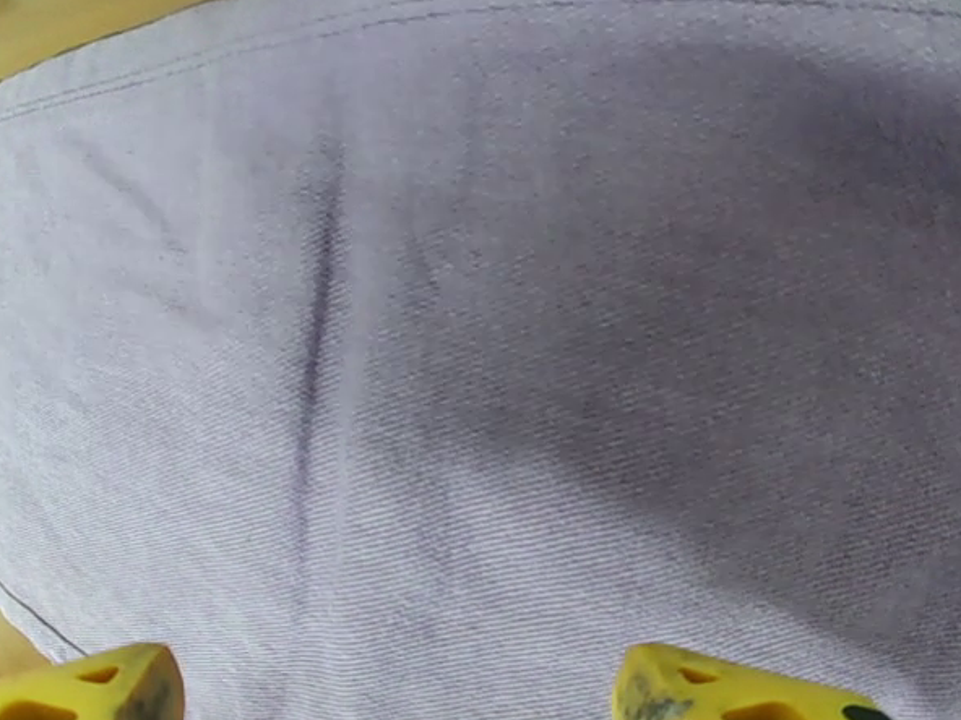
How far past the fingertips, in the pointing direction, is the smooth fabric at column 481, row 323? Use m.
0.059
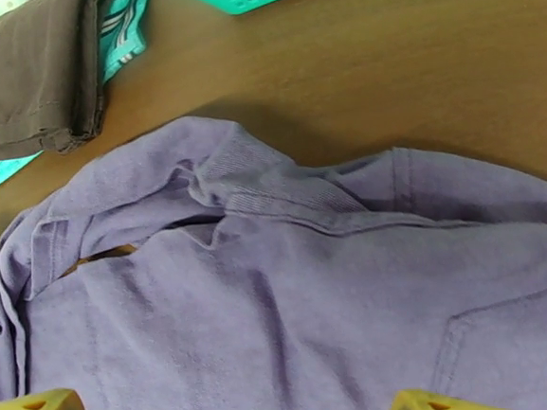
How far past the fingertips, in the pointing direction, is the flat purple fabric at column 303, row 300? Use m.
0.117
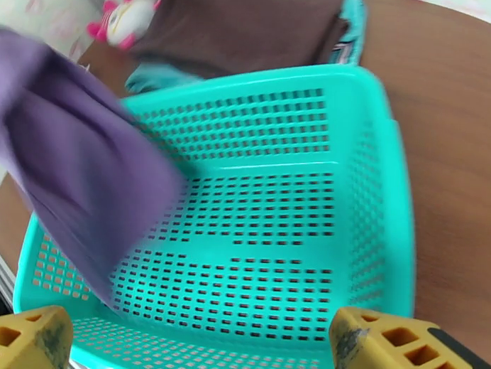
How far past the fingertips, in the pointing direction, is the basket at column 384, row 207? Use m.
0.079
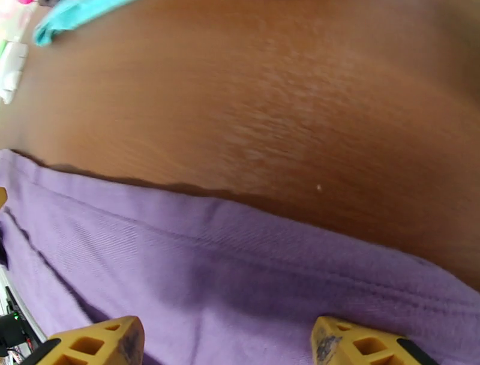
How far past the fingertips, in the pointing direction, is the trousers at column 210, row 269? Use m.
0.024
